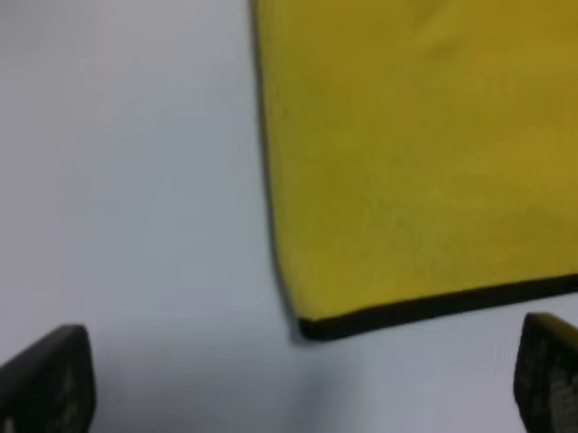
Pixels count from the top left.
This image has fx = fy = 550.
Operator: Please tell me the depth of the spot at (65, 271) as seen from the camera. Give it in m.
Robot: Somewhere near 0.21 meters.
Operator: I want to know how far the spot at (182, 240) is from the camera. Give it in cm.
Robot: About 22 centimeters from the camera.
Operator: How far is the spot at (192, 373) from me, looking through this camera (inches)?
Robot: 9 inches, roughly.
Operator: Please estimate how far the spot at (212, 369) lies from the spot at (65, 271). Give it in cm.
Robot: Close to 7 centimeters.
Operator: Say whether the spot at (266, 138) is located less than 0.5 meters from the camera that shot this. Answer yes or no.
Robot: yes
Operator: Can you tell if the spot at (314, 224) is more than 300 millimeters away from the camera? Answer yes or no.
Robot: no
